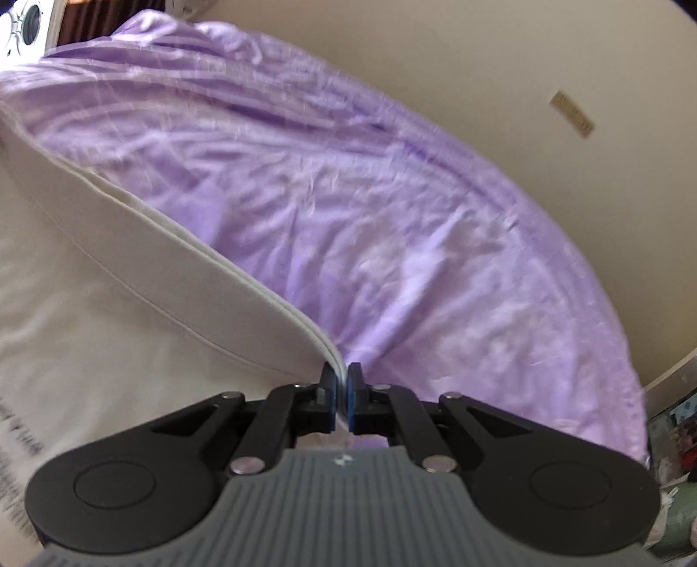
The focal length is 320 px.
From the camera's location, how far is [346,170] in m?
0.44

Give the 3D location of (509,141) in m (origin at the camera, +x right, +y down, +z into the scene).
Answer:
(0.780, -0.706, 1.271)

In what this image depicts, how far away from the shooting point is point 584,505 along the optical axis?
0.119ft

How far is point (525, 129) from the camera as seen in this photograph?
3.969 ft

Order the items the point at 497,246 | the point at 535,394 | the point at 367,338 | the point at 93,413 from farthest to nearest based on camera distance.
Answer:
the point at 497,246, the point at 535,394, the point at 367,338, the point at 93,413

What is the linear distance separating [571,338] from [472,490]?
0.48m

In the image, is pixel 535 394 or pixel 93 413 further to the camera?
pixel 535 394

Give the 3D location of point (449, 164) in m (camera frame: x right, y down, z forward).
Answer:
(0.226, -0.275, 0.636)

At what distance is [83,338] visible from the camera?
0.15m

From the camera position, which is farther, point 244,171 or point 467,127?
point 467,127

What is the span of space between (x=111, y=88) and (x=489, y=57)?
4.791 feet

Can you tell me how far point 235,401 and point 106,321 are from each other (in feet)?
0.45

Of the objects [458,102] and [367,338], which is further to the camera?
[458,102]

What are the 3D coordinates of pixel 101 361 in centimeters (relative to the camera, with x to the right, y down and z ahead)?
(-14.1, 4.0, 14.8)

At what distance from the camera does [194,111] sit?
357mm

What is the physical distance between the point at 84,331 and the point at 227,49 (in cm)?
64.6

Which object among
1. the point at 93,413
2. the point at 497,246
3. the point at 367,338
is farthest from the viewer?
the point at 497,246

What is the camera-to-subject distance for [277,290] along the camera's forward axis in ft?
0.86

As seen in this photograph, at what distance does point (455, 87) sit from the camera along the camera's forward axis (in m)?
1.20

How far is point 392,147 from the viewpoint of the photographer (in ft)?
1.91

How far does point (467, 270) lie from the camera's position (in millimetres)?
412

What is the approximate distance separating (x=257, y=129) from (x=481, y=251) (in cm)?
38.0

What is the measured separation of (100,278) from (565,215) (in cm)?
180.3
